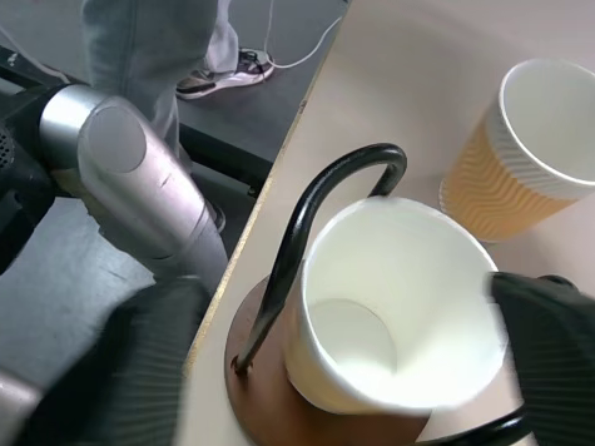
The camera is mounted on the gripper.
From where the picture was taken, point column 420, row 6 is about 0.364 m away.
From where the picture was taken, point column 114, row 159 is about 0.412 m away.
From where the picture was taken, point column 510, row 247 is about 0.293 m away.
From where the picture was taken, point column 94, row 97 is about 0.402 m away.
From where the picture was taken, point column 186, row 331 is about 0.092 m away.
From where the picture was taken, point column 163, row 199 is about 0.469 m away.
